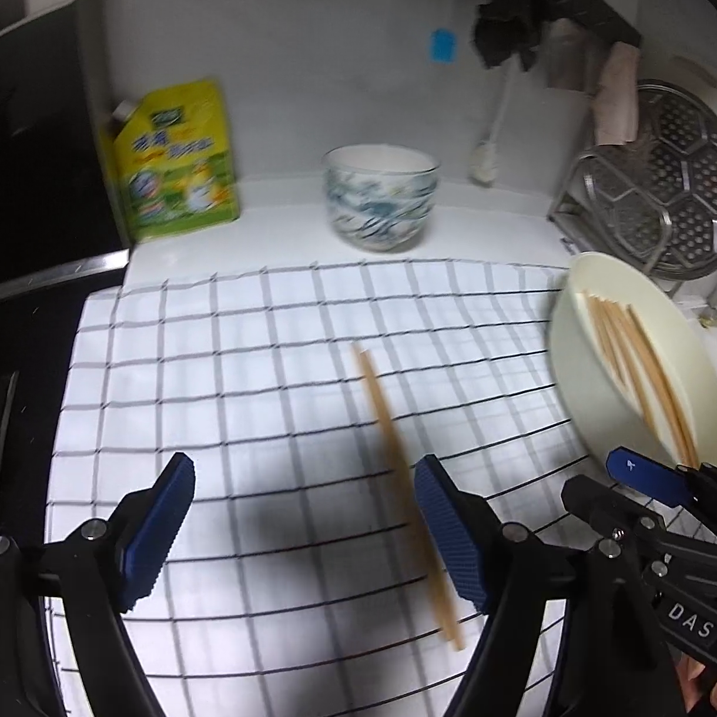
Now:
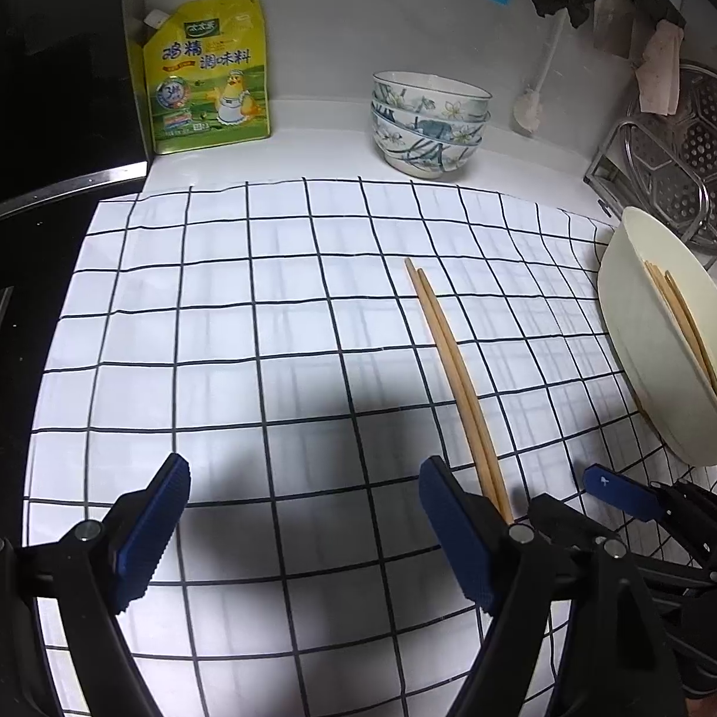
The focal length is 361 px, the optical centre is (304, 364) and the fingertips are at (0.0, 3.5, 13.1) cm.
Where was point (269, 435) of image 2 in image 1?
[233, 506]
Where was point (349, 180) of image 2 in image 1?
[305, 267]
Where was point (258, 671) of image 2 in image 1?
[236, 686]
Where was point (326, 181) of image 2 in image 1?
[284, 271]
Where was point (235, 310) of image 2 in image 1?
[206, 401]
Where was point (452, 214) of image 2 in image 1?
[399, 290]
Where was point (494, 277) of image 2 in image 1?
[437, 348]
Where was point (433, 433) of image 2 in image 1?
[366, 500]
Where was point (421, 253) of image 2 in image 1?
[366, 334]
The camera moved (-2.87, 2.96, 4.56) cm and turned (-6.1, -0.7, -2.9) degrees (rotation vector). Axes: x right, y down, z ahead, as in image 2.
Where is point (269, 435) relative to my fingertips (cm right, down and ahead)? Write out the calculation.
In image 1: (233, 506)
Lens distortion: too large to triangulate
Depth: about 17.9 cm
Right of the camera = (x - centre x) * depth / focal length = (269 - 304) * 17.9 / 361 = -1.7 cm
Down from the camera = (y - centre y) * depth / focal length = (435 - 364) * 17.9 / 361 = 3.5 cm
Offset = (right, down, depth) - fingertips = (-1.7, 3.5, 17.9) - (0.0, 3.5, 13.1) = (-1.7, 0.0, 4.8) cm
Between the fingers? no
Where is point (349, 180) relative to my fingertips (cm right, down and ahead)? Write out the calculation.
In image 1: (305, 267)
Lens distortion: too large to triangulate
Depth: about 27.0 cm
Right of the camera: about 3.7 cm
Down from the camera: about -15.3 cm
Offset = (right, down, depth) - fingertips = (3.7, -15.3, 27.0) - (0.0, 3.5, 13.1) = (3.7, -18.8, 13.9) cm
Between the fingers? no
